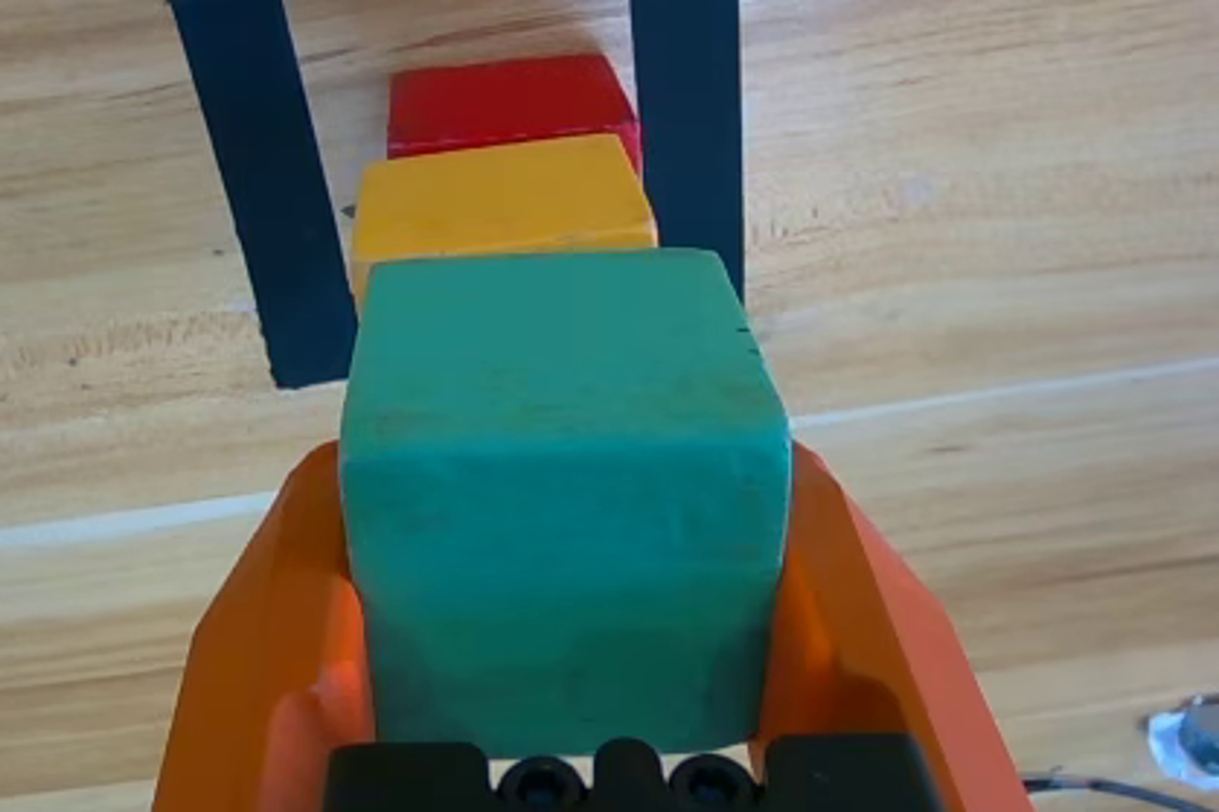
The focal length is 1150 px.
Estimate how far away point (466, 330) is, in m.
0.12
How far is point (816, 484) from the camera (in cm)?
12.1
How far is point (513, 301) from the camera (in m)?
0.12
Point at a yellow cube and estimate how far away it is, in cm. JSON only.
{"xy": [554, 193], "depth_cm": 15.8}
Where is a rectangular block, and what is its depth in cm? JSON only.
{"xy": [568, 455], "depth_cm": 10.2}
